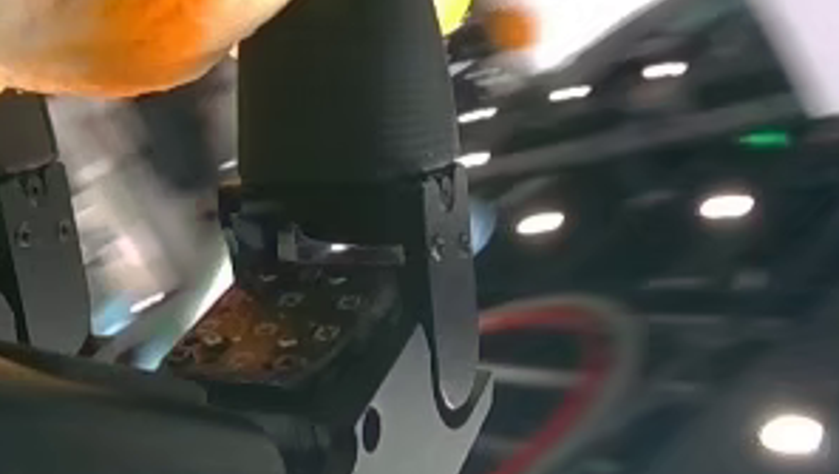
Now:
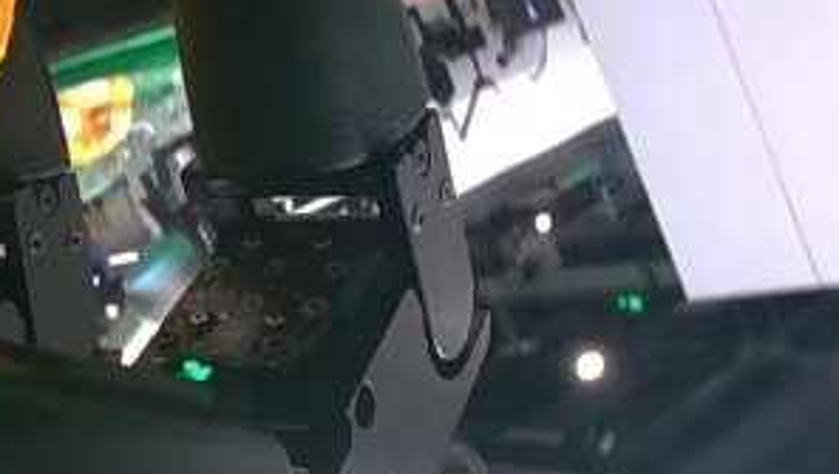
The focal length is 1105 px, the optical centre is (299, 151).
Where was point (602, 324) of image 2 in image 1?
[734, 165]
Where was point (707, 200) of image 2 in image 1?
[833, 11]
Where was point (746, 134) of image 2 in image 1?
out of view
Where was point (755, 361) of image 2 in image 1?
out of view
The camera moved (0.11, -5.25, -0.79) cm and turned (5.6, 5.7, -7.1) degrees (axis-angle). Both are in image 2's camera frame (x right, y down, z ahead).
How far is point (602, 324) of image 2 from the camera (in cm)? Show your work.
In image 1: (734, 165)
Lens distortion: small
With the camera's turn undone = (734, 165) rotated by (-5.6, -5.7, 7.1) degrees = (603, 317)
Parallax in y = 317 - 324 = -7 px, too small to triangulate
Depth: about 608.2 cm
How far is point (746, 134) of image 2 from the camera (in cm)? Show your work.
In image 1: out of view, so can't triangulate
Depth: about 265.1 cm
